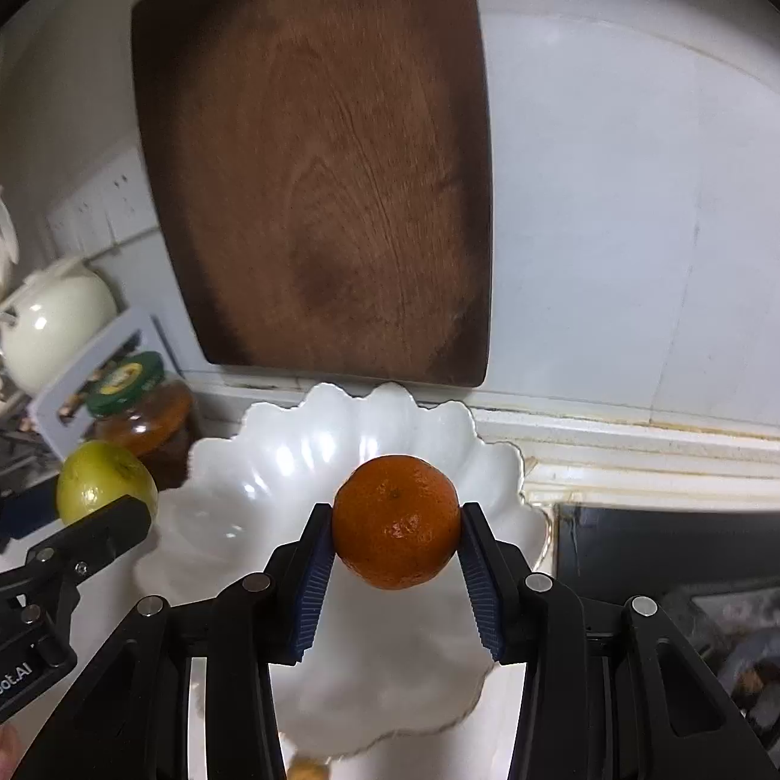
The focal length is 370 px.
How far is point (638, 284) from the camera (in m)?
0.208
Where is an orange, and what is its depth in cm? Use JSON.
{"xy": [395, 521], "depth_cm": 10.4}
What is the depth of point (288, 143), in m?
0.180
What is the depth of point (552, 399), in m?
0.297
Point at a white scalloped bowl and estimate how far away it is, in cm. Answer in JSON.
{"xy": [392, 662], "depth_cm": 20.3}
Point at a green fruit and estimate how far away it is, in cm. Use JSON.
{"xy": [98, 472], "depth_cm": 11.1}
